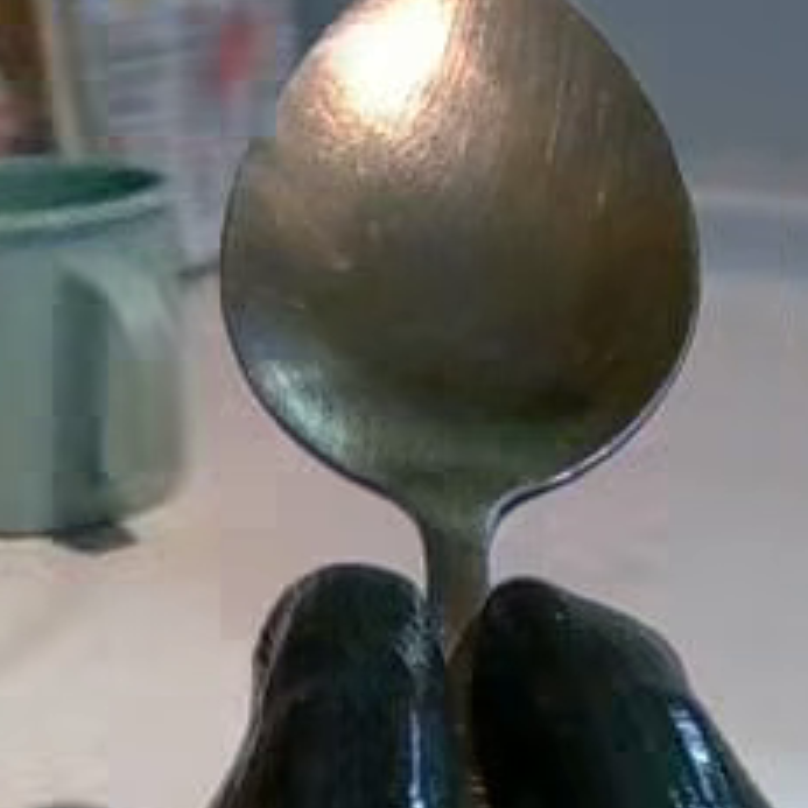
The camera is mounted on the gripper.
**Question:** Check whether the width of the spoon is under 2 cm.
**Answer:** no

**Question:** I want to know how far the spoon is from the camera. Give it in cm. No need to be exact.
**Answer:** 12 cm

